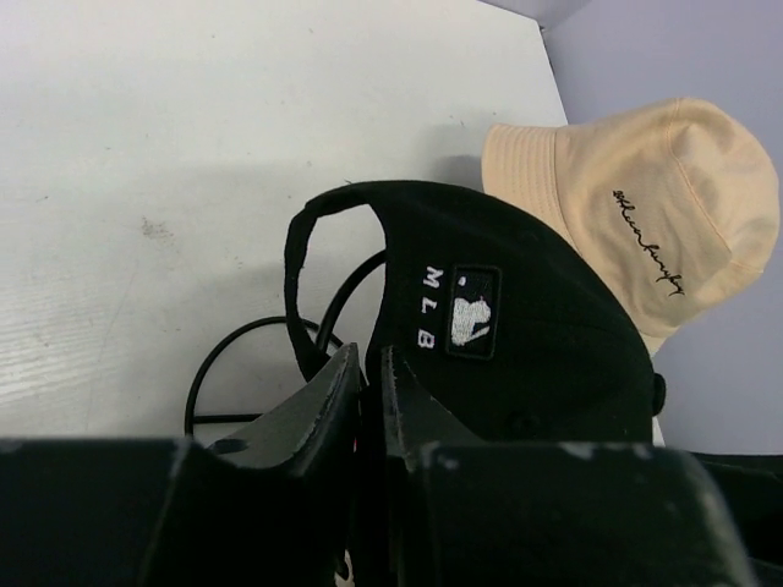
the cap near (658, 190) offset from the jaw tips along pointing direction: 20.2 centimetres
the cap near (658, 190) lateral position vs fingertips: 19.8 centimetres right
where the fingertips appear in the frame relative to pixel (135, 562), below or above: above
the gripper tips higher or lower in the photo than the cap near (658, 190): lower
